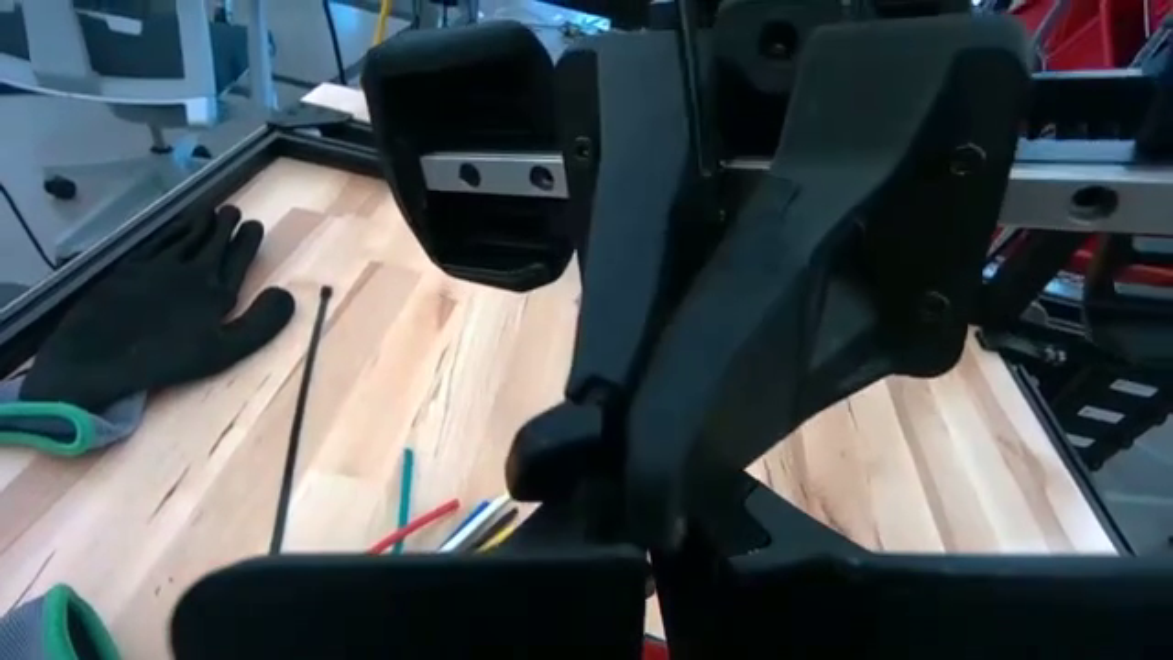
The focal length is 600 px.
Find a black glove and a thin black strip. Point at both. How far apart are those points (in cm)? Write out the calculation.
Black glove: at (165, 321), depth ≈ 37.2 cm
Thin black strip: at (299, 413), depth ≈ 36.1 cm
Offset across the image ≈ 10.7 cm
Depth offset = 37.2 - 36.1 = 1.1 cm
Total distance = √(offset across the image² + depth offset²) = √(10.7² + 1.1²) = 10.8 cm
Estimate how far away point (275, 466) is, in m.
0.332
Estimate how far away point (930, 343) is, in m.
0.107
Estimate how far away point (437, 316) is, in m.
0.450
